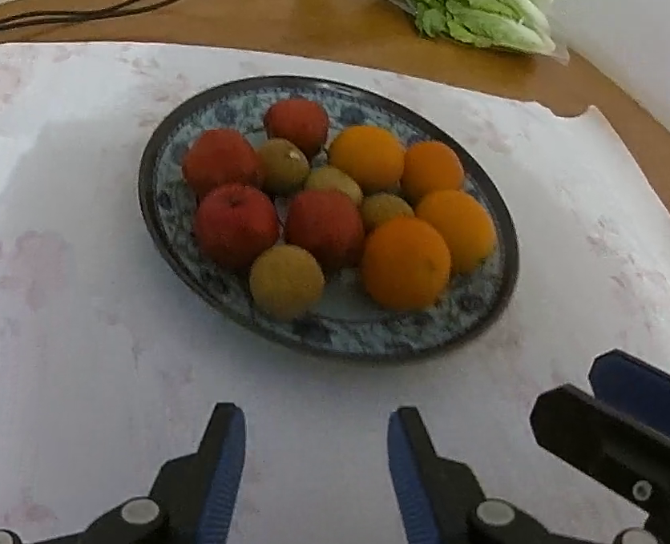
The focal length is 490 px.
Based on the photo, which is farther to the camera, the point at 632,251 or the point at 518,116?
the point at 518,116

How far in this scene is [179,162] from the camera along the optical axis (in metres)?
0.211

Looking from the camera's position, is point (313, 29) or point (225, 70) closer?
point (225, 70)

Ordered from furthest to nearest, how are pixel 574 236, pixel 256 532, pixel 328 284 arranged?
pixel 574 236
pixel 328 284
pixel 256 532

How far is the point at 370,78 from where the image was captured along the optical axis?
32.9 cm

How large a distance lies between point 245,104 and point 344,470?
0.611ft

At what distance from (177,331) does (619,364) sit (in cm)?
15.8

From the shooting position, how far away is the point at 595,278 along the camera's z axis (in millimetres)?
260

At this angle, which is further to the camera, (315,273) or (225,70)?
(225,70)

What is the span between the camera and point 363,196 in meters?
0.218

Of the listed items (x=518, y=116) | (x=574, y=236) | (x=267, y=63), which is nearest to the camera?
(x=574, y=236)

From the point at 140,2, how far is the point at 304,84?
195 millimetres

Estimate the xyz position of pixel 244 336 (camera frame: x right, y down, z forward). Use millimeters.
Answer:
(-33, 24, 178)

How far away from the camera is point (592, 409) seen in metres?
0.109

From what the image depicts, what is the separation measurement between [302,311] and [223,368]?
3.5cm

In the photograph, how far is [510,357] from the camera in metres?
0.208

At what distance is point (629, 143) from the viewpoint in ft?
1.438

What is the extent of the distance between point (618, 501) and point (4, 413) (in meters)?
0.250

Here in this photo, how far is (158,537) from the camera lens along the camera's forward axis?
0.069 m

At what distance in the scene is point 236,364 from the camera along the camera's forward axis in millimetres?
170

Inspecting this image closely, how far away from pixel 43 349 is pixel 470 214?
17.8cm

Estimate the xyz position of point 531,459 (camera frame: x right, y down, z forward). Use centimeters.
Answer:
(8.2, 7.6, 18.0)

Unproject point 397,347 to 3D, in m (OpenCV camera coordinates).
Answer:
(0.023, 0.028, 0.178)
